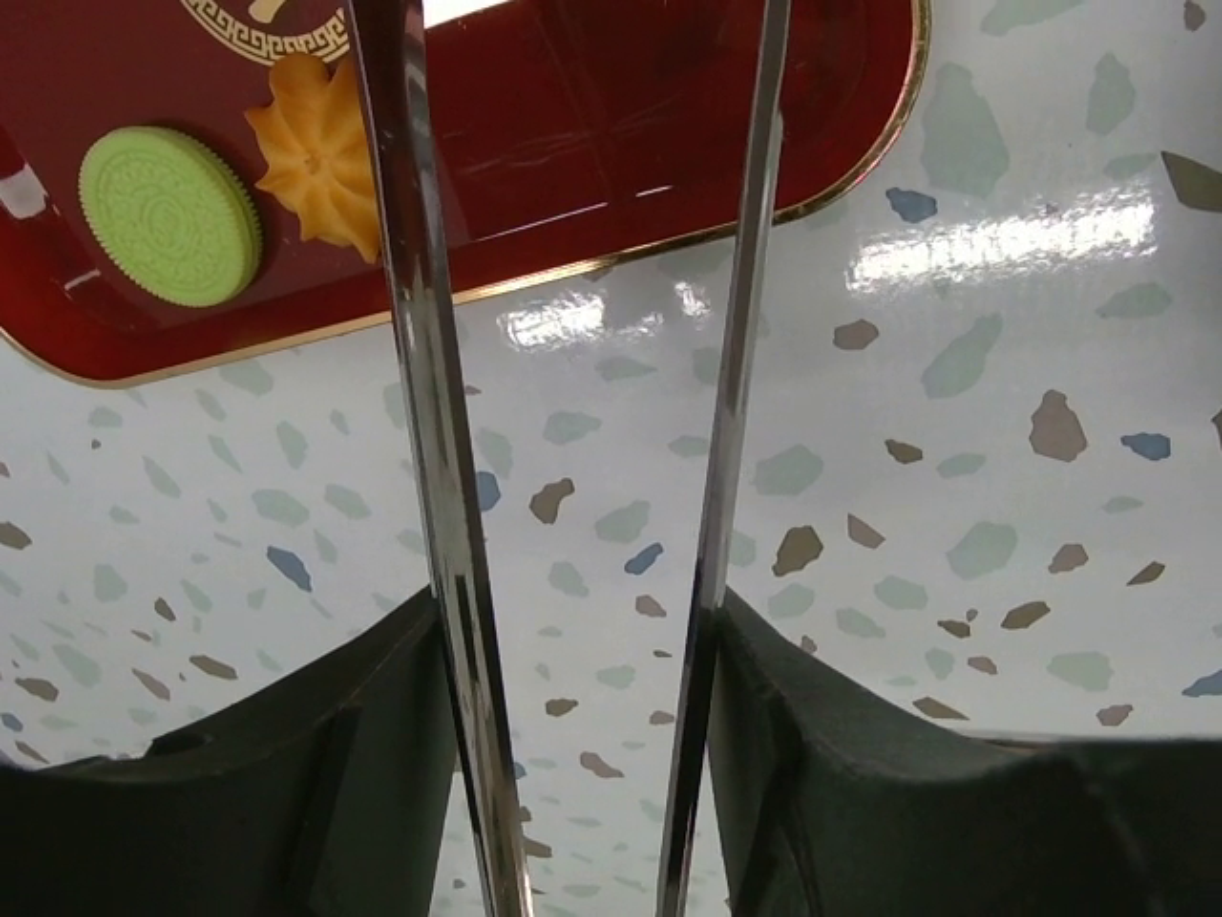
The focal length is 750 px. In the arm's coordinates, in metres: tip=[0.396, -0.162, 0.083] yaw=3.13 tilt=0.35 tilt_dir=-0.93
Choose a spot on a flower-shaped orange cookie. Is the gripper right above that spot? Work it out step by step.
Flower-shaped orange cookie: pixel (312, 128)
Where the gripper would land: (643, 426)
Error right in the picture ≈ -0.072 m
Error up in the picture ≈ 0.075 m
Picture right, in the arm's axes = (cos(yaw), sin(yaw)) = (cos(3.13), sin(3.13)) = (-1.000, 0.012)
Picture up, in the arm's axes = (-sin(yaw), cos(yaw)) = (-0.012, -1.000)
Move = error right × picture right + error up × picture up = -0.072 × (-1.000, 0.012) + 0.075 × (-0.012, -1.000) = (0.071, -0.076) m
Goal = tip + move = (0.396, -0.162) + (0.071, -0.076) = (0.467, -0.238) m
Length of the move = √(0.071² + (-0.076)²) = 0.104 m
Lined up (within 0.02 m)? 0.104 ≥ 0.02, so no
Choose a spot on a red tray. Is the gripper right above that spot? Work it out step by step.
Red tray: pixel (592, 115)
Where the gripper would land: (643, 426)
Error right in the picture ≈ -0.012 m
Error up in the picture ≈ 0.078 m
Picture right, in the arm's axes = (cos(yaw), sin(yaw)) = (cos(3.13), sin(3.13)) = (-1.000, 0.012)
Picture up, in the arm's axes = (-sin(yaw), cos(yaw)) = (-0.012, -1.000)
Move = error right × picture right + error up × picture up = -0.012 × (-1.000, 0.012) + 0.078 × (-0.012, -1.000) = (0.011, -0.078) m
Goal = tip + move = (0.396, -0.162) + (0.011, -0.078) = (0.407, -0.240) m
Length of the move = √(0.011² + (-0.078)²) = 0.079 m
Lined up (within 0.02 m)? 0.079 ≥ 0.02, so no
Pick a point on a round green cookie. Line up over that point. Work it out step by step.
Round green cookie: pixel (167, 209)
Where the gripper would land: (643, 426)
Error right in the picture ≈ -0.119 m
Error up in the picture ≈ 0.055 m
Picture right, in the arm's axes = (cos(yaw), sin(yaw)) = (cos(3.13), sin(3.13)) = (-1.000, 0.012)
Picture up, in the arm's axes = (-sin(yaw), cos(yaw)) = (-0.012, -1.000)
Move = error right × picture right + error up × picture up = -0.119 × (-1.000, 0.012) + 0.055 × (-0.012, -1.000) = (0.118, -0.056) m
Goal = tip + move = (0.396, -0.162) + (0.118, -0.056) = (0.514, -0.218) m
Length of the move = √(0.118² + (-0.056)²) = 0.131 m
Lined up already (within 0.02 m)? 0.131 ≥ 0.02, so no
